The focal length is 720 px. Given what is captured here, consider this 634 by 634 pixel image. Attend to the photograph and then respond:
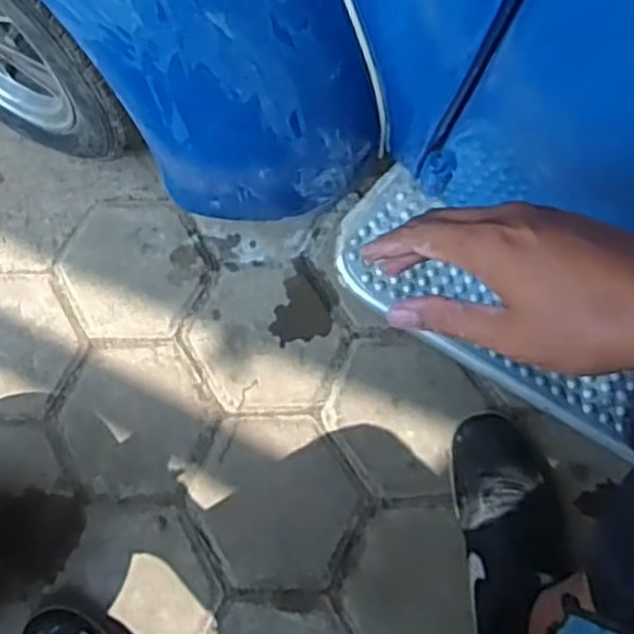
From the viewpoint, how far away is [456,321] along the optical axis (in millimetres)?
454

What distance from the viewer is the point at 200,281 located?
999mm

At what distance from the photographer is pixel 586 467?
982 millimetres

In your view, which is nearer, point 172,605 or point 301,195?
point 301,195

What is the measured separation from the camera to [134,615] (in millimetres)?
897

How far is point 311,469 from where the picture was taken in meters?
0.96

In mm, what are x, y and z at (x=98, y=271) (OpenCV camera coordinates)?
(-310, -64, 984)

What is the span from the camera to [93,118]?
78.1 centimetres

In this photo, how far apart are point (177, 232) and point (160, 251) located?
0.04m

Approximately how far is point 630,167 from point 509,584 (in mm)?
474

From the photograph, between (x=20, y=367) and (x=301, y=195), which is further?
(x=20, y=367)

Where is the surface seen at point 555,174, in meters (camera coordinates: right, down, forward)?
(0.190, -0.122, 0.632)

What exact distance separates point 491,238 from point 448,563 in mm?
630

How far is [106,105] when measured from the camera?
749 millimetres

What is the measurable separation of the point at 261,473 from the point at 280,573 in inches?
4.48

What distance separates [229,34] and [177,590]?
661mm

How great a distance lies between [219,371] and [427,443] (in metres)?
0.27

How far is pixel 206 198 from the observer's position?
81.2 centimetres

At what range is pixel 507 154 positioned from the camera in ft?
2.21

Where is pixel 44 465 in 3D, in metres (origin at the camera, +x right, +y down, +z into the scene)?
(-0.355, 0.191, 0.924)
